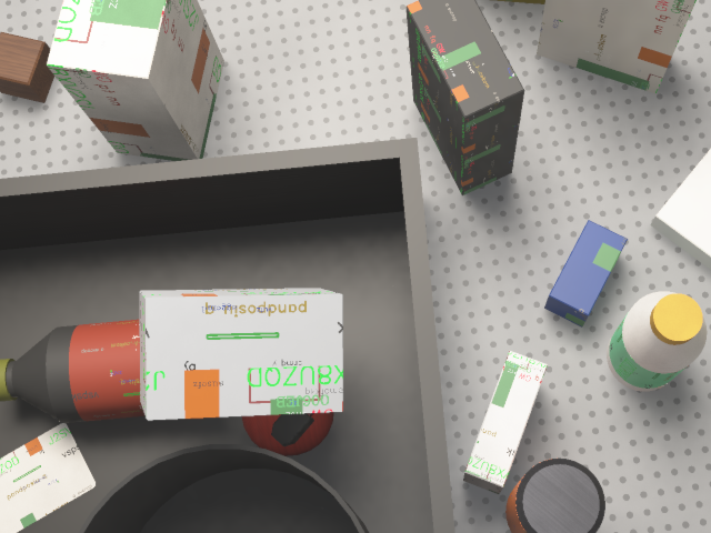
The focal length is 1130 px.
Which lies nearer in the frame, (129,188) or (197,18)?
(129,188)

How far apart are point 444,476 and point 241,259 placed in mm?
258

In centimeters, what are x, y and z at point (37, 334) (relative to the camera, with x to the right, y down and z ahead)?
(-24.0, 5.1, 85.7)

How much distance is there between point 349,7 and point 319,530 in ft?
1.346

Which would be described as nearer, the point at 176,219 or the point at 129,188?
the point at 129,188

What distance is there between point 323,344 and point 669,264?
298mm

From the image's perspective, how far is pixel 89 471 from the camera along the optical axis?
2.711 feet

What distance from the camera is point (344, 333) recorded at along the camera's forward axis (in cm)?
83.8

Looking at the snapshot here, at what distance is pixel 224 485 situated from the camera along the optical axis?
31.98 inches

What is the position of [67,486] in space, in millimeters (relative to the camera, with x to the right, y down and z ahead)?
(-209, 160, 825)

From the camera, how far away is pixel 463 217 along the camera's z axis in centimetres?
85.7

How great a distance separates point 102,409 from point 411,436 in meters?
0.218

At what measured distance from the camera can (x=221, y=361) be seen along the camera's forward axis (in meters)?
0.668

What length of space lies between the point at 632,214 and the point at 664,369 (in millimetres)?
162

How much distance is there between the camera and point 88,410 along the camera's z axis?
2.579 ft

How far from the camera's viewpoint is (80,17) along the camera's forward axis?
0.743 m

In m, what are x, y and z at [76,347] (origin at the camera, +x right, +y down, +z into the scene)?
(-0.192, 0.055, 0.783)

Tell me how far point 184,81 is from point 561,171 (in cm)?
28.9

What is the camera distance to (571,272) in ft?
2.614

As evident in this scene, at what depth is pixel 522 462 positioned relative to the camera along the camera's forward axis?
31.74 inches
